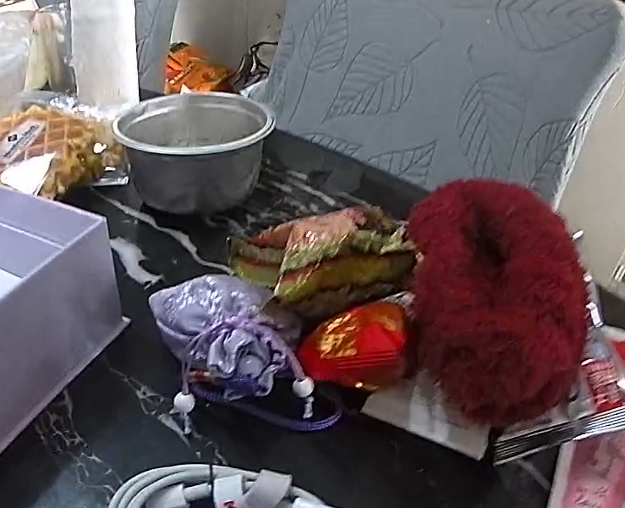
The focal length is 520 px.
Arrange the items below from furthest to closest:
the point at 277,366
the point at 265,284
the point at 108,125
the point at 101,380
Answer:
the point at 108,125 → the point at 265,284 → the point at 101,380 → the point at 277,366

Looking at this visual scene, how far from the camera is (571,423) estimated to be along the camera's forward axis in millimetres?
181

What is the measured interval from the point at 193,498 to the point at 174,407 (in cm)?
3.8

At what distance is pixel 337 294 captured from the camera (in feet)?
0.674

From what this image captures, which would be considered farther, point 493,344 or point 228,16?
point 228,16

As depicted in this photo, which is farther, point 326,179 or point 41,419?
point 326,179

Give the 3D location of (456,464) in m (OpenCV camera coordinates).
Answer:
(0.059, 0.080, 0.189)

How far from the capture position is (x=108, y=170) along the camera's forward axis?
32.3 centimetres

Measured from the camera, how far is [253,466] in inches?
6.96

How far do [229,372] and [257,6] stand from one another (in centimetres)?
232.4

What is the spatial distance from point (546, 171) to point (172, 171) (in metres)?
0.420

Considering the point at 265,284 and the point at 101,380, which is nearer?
the point at 101,380

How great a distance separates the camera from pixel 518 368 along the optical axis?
0.513ft

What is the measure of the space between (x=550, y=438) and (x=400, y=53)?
523 mm

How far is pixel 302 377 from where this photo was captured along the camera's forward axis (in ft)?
0.631

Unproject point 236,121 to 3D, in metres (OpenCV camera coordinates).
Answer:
(-0.048, -0.090, 0.339)

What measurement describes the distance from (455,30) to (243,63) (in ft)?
5.169

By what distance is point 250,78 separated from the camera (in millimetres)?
1977

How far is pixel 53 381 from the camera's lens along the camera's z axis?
187 millimetres

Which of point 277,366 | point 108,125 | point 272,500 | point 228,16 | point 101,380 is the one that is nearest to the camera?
point 272,500

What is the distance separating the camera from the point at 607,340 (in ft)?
0.645

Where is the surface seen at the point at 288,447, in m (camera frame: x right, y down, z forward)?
(-0.008, 0.072, 0.186)

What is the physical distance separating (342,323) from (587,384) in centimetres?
10.2
